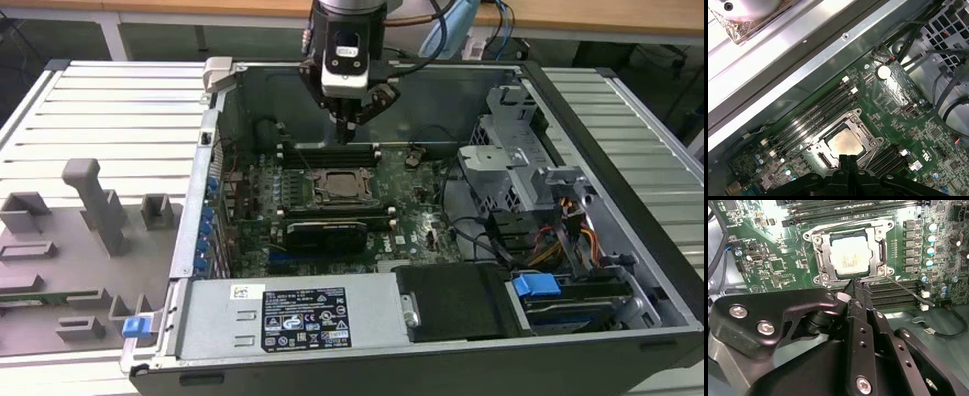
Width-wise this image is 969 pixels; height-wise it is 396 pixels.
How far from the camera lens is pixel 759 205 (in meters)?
0.207

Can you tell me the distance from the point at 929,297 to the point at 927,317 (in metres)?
0.026

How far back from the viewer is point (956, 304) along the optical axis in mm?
259

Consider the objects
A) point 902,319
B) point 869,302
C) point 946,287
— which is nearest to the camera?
point 869,302

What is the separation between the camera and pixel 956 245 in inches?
8.21

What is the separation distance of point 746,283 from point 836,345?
0.214 metres

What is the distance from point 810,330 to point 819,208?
0.149 metres

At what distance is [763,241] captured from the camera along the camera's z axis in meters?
0.227

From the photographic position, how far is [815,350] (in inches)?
3.01

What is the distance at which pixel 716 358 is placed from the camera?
72mm

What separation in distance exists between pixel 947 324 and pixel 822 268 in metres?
0.170

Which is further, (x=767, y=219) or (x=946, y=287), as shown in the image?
(x=946, y=287)

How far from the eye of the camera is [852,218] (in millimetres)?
208

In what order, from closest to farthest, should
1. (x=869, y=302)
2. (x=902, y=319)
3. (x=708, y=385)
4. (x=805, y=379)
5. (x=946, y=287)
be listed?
(x=805, y=379)
(x=869, y=302)
(x=708, y=385)
(x=946, y=287)
(x=902, y=319)

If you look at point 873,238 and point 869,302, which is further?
point 873,238

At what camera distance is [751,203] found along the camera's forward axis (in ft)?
0.679

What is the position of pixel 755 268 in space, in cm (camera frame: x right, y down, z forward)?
(-10.4, -3.7, 24.5)

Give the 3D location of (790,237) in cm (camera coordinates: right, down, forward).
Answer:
(-5.5, -7.0, 22.3)

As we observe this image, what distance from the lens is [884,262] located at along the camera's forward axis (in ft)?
0.753

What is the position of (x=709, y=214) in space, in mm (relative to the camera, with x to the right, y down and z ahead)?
(-145, -93, 218)

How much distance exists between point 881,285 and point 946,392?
0.175 m

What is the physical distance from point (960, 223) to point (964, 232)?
0.012 meters

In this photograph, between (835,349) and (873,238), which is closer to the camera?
(835,349)
